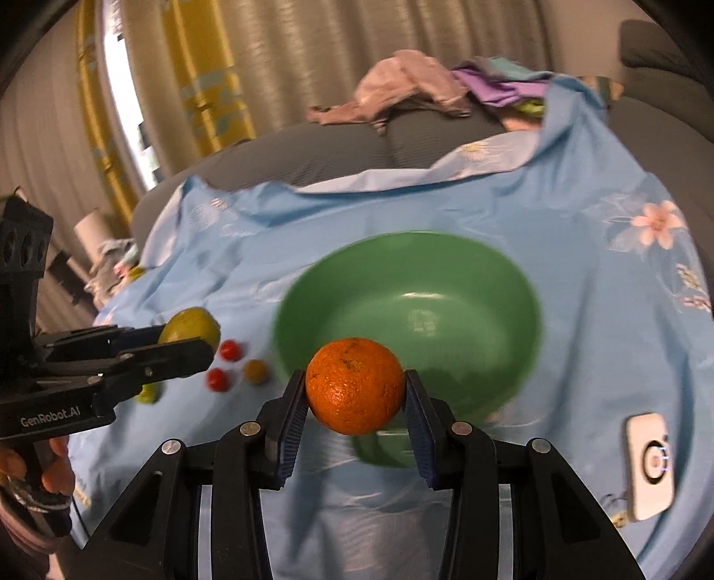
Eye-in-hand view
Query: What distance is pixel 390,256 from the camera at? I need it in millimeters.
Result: 277mm
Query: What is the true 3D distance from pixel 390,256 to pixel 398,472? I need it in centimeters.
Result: 20.1cm
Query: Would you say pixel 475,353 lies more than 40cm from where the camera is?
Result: Nope
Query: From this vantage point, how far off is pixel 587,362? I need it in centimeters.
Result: 18.5cm
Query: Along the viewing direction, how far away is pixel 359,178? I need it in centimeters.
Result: 52.2cm
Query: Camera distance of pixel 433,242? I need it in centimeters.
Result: 26.0cm
